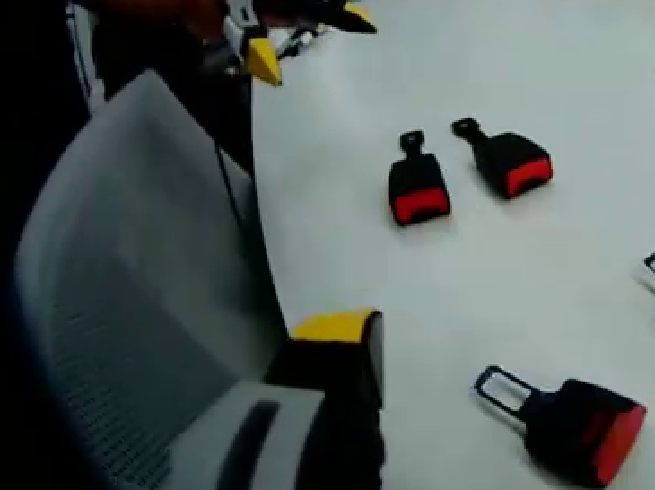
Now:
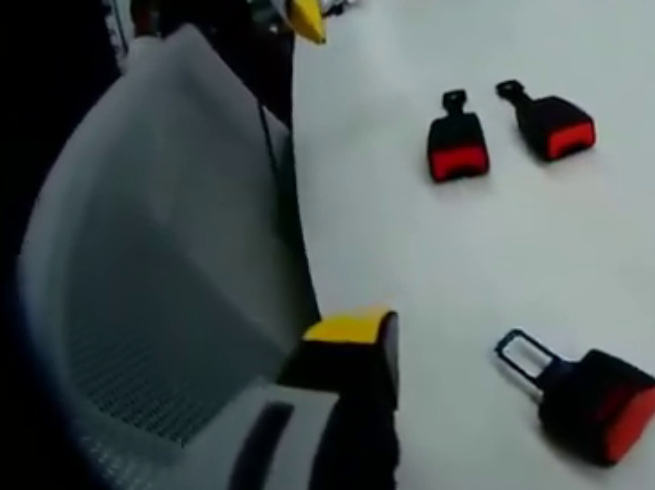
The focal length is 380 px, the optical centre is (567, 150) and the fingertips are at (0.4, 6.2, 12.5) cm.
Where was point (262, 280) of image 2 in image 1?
[236, 327]
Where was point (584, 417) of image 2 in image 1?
[569, 444]
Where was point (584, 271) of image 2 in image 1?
[552, 304]
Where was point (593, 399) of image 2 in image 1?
[576, 426]
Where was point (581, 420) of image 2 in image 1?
[567, 446]
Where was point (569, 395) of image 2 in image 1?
[552, 424]
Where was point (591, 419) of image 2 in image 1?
[577, 445]
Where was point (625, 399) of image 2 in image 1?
[607, 423]
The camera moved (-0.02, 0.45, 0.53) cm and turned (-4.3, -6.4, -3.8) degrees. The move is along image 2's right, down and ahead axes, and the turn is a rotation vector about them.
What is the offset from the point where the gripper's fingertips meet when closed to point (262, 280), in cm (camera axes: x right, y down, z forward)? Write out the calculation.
In image 1: (236, 327)
Lens distortion: too large to triangulate
Depth ≈ 19.3 cm
Right of the camera ≈ -21.6 cm
Down from the camera ≈ 9.2 cm
Offset = (right, down, depth) - fingertips = (-21.6, 9.2, 19.3) - (0.4, 6.2, 12.5) = (-22.0, 3.0, 6.8) cm
If I closed now, would that point be between the fingertips? no
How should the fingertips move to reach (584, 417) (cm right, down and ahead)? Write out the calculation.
In image 1: (569, 444)
Lens distortion: too large to triangulate
Depth ≈ 13.9 cm
Right of the camera ≈ 0.8 cm
Down from the camera ≈ 11.9 cm
Offset = (right, down, depth) - fingertips = (0.8, 11.9, 13.9) - (0.4, 6.2, 12.5) = (0.4, 5.7, 1.4) cm
If I closed now, would that point be between the fingertips? no
